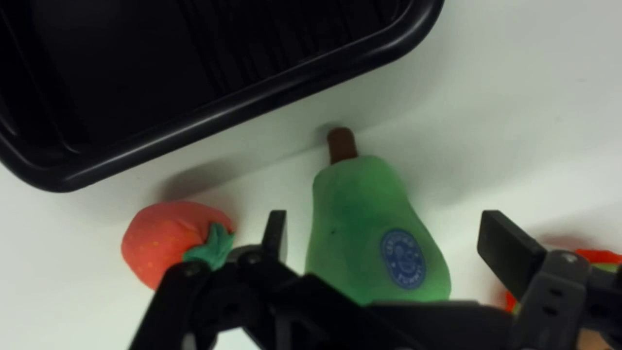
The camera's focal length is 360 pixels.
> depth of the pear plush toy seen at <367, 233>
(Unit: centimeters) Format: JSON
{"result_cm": 14.1}
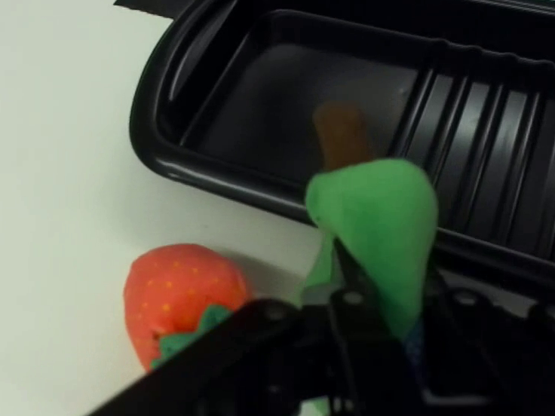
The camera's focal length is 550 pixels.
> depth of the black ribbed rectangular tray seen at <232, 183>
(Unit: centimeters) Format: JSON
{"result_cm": 22.2}
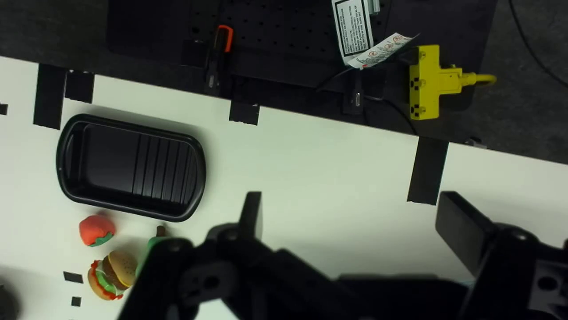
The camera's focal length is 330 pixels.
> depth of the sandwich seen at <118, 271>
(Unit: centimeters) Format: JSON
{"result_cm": 53.7}
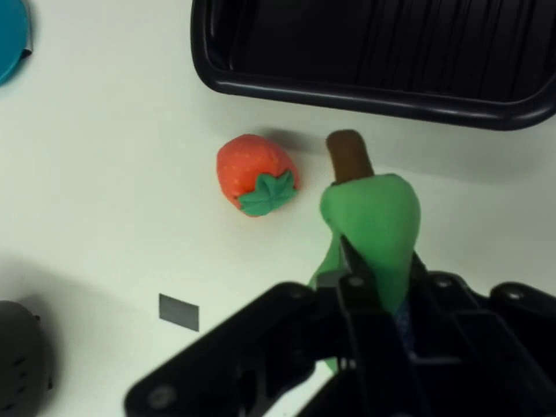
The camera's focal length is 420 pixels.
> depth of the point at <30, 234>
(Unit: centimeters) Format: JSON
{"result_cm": 38.6}
